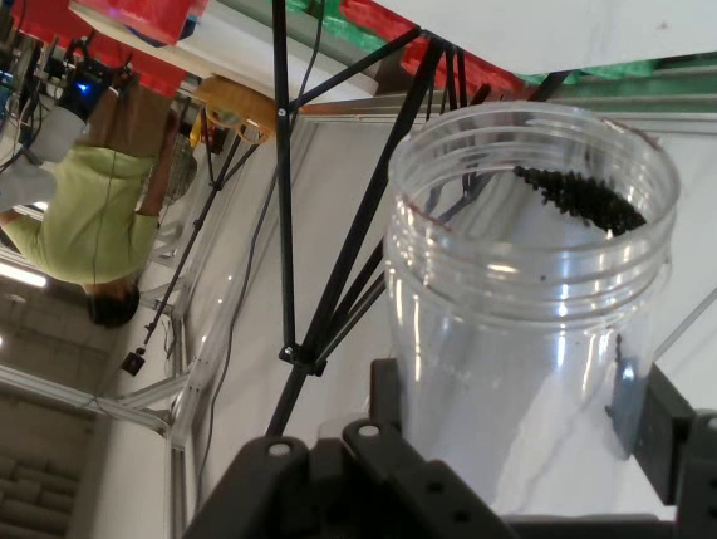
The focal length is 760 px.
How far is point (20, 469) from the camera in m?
4.91

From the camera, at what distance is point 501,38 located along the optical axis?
0.69m

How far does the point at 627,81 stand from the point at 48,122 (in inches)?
51.10

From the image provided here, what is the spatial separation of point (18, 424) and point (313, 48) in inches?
176.38

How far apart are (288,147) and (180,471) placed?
1.77 m

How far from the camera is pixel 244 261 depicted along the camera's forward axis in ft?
10.16

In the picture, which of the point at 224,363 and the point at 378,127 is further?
the point at 224,363

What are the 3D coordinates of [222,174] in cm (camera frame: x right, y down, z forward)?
(-55.9, -39.5, 314.3)

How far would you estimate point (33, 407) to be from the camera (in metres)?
5.03

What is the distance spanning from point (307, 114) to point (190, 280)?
188.6cm

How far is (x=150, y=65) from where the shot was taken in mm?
2762

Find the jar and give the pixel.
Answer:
(528, 326)

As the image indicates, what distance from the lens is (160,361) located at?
396.5 cm

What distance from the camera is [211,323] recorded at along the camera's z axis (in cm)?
317.4

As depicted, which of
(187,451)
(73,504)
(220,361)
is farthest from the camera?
(73,504)

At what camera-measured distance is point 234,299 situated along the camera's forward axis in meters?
3.02

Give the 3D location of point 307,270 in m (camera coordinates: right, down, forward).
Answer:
(-0.149, 0.004, 2.192)
